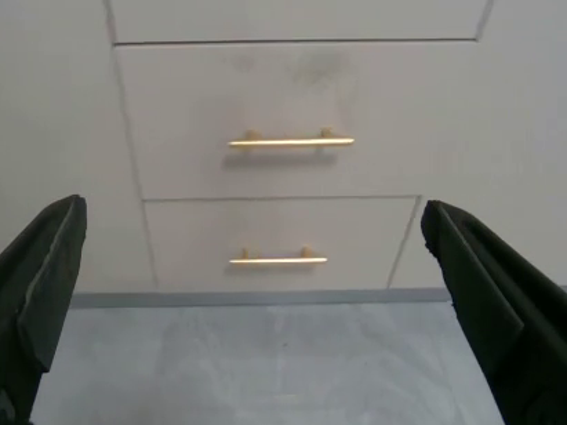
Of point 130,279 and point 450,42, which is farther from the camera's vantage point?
point 130,279

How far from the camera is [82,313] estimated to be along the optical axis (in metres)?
0.74

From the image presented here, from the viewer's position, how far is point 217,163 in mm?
592

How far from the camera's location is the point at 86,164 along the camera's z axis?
56.4 centimetres

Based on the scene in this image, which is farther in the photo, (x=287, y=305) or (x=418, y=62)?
(x=287, y=305)

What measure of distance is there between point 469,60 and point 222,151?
30.5 centimetres

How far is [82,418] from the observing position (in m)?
0.64

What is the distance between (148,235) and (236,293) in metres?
0.21

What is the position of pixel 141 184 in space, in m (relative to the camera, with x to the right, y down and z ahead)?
(-0.193, -0.039, 0.597)

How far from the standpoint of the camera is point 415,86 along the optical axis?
55.9 centimetres

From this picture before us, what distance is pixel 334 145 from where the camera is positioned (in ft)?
1.93

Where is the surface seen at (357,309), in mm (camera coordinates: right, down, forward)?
(126, 168, 800)

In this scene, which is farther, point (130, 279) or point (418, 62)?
point (130, 279)

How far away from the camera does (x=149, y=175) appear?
0.59m

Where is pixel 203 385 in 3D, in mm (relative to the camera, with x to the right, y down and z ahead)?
(-128, 276, 705)

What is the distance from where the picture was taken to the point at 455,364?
2.540ft

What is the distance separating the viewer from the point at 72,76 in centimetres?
48.5

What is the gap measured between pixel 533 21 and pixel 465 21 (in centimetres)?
7.6

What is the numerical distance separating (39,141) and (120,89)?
0.13 metres

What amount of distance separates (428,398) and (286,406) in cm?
22.4

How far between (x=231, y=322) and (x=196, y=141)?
339 millimetres
